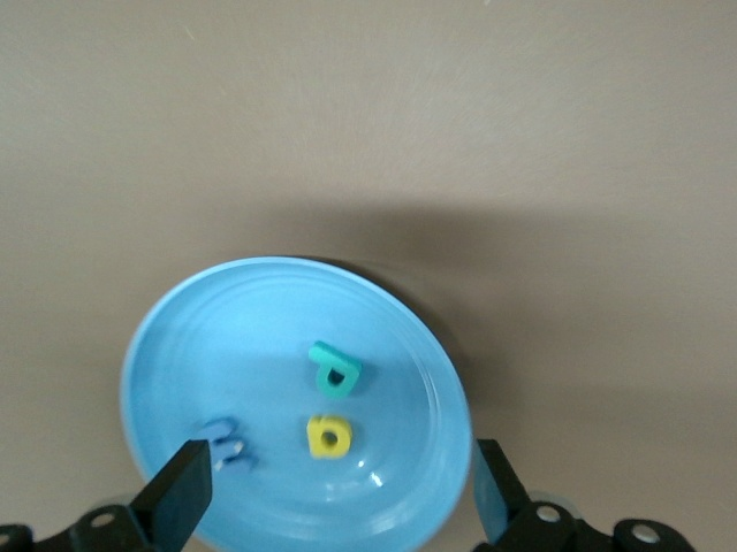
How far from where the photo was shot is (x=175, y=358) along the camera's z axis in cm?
26.0

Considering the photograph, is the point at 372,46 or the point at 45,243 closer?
the point at 372,46

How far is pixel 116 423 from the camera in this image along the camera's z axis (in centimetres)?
29.7

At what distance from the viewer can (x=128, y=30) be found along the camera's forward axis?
0.234 meters

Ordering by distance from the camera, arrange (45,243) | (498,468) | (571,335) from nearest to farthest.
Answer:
(498,468)
(571,335)
(45,243)

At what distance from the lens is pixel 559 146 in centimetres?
22.0

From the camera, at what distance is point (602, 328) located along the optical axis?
0.784 feet

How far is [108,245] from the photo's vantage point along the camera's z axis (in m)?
0.266

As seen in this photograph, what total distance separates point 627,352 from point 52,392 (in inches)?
14.17

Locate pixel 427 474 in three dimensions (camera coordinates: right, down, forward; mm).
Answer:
(32, 112, 257)

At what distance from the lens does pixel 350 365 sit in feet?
0.817

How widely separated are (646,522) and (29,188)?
0.331m

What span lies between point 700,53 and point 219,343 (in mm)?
284

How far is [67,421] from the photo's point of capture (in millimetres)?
302

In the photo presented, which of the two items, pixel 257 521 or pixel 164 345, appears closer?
pixel 164 345

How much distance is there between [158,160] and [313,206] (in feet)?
0.303

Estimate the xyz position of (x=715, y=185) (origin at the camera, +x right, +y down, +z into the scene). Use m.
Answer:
(0.167, -0.046, 0.215)

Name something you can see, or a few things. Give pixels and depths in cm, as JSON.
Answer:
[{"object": "blue plate", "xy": [174, 346], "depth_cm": 25.7}]
